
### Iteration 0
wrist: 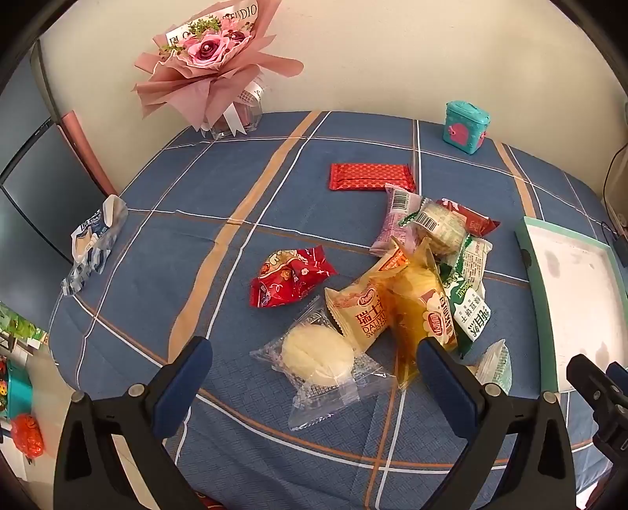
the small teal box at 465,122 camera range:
30.5 centimeters

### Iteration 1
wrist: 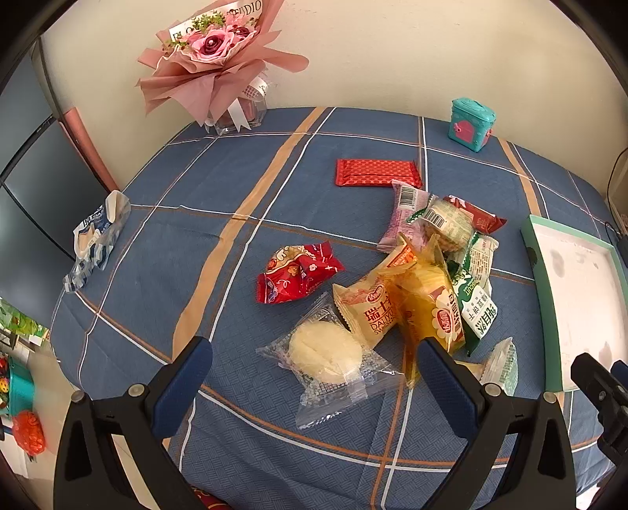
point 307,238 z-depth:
27.5 centimeters
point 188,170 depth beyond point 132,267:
10.8 centimeters
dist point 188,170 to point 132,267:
22.2 centimeters
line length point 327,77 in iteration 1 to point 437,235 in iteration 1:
48.6 centimeters

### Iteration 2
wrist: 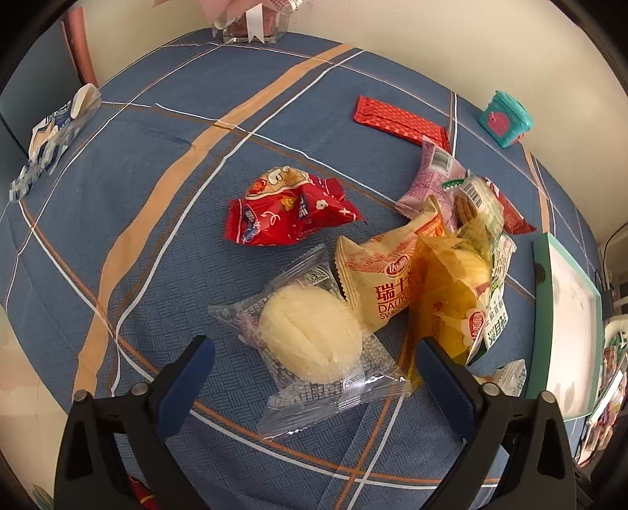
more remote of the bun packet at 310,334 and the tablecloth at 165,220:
The tablecloth
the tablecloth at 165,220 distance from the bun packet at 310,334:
14.4 centimeters
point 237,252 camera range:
16.2 centimeters
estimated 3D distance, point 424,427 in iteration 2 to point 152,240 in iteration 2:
25.0 centimeters

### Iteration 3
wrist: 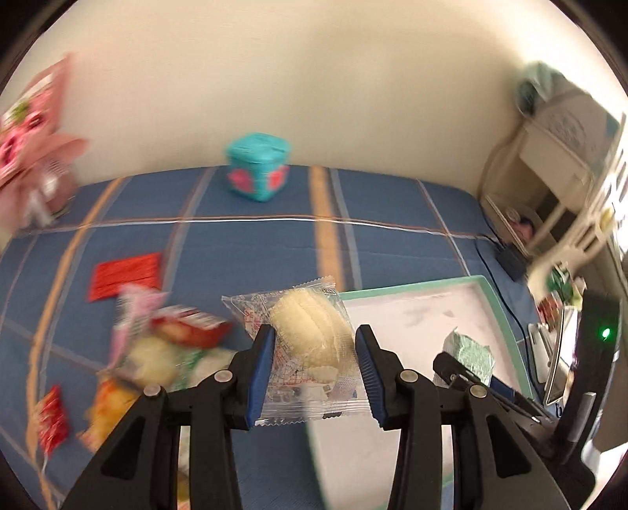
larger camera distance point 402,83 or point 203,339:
Point 402,83
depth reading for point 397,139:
43.0 centimeters

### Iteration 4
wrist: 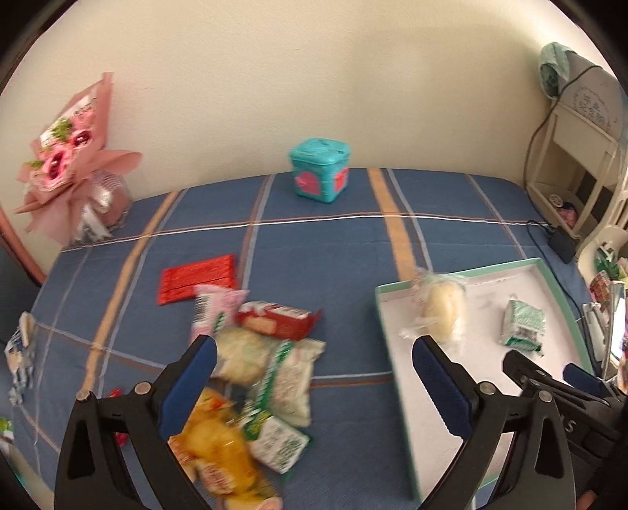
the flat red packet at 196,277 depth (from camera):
29.3 centimeters
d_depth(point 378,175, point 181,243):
8.6 centimeters
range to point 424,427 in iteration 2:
13.8 centimeters
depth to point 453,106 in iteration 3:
35.9 centimeters
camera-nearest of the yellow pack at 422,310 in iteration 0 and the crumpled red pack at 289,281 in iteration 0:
The yellow pack
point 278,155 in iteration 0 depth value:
38.3 centimeters
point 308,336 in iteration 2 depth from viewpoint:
10.8 centimeters
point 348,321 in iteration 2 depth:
11.9 centimeters
